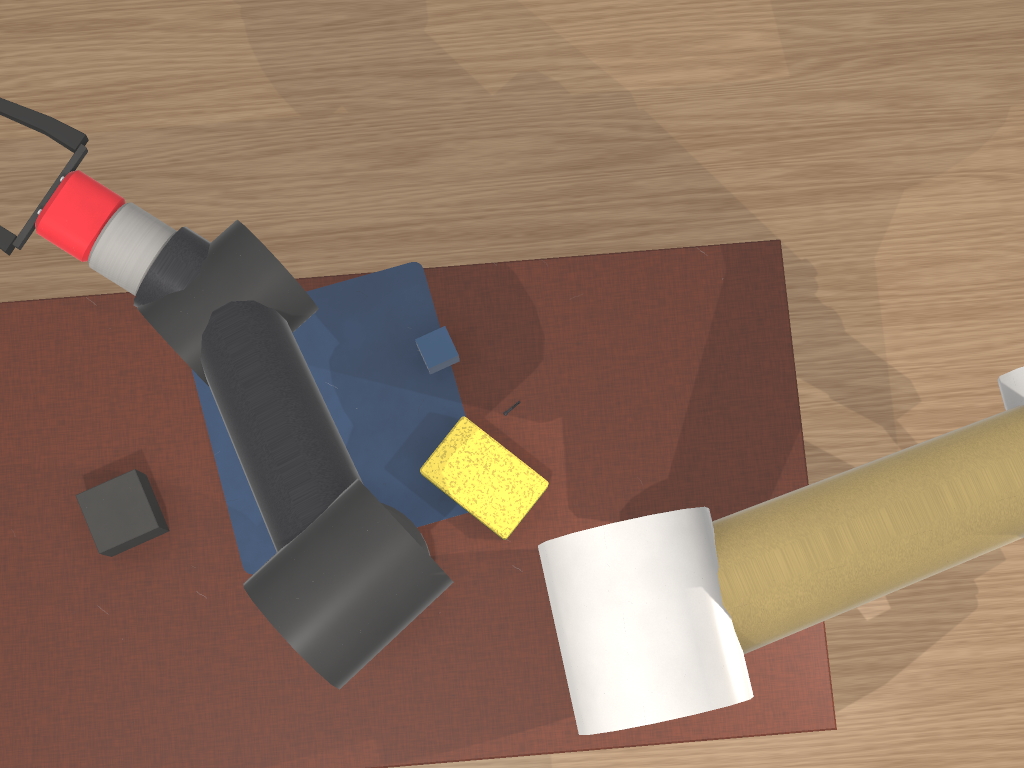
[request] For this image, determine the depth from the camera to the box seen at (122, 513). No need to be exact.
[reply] 1.6 metres
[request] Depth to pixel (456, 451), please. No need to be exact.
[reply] 1.6 metres
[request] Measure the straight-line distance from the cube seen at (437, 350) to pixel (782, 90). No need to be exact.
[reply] 1.0 metres
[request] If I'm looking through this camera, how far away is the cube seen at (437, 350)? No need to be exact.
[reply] 1.6 metres
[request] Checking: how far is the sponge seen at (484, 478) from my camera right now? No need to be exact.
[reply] 1.6 metres
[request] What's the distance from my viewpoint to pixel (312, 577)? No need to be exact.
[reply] 1.1 metres
